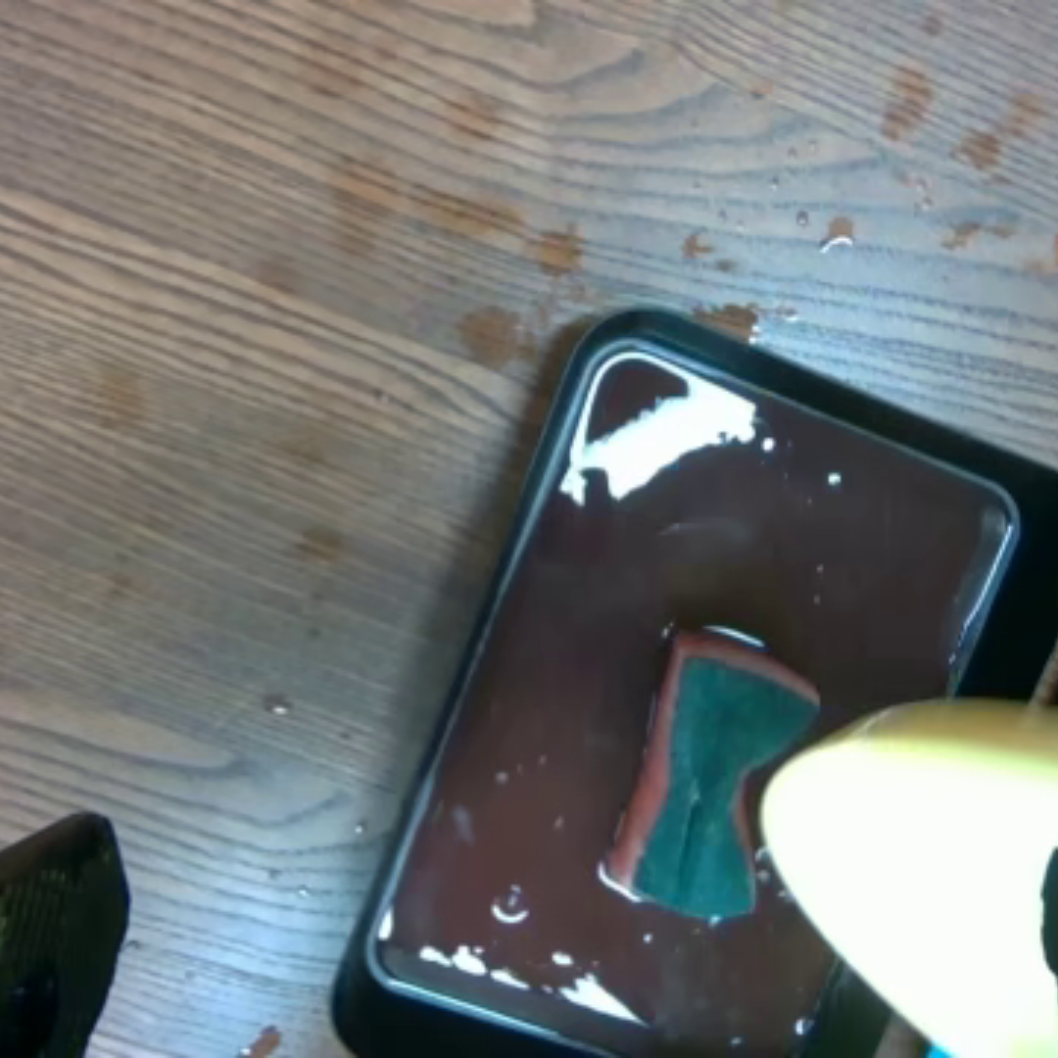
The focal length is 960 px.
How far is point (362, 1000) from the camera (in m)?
0.34
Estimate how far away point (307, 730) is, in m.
0.34
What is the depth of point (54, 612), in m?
0.33
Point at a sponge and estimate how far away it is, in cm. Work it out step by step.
Pixel: (739, 706)
Endpoints: (671, 907), (753, 650)
Size in the image = sqrt((753 - 671)**2 + (907 - 650)**2) = 270 px
Actual size ~ 9.6 cm
Depth = focal length * actual size / size in the image = 960 * 9.6 / 270 = 34.1 cm
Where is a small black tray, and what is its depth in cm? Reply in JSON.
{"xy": [365, 994], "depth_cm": 34.6}
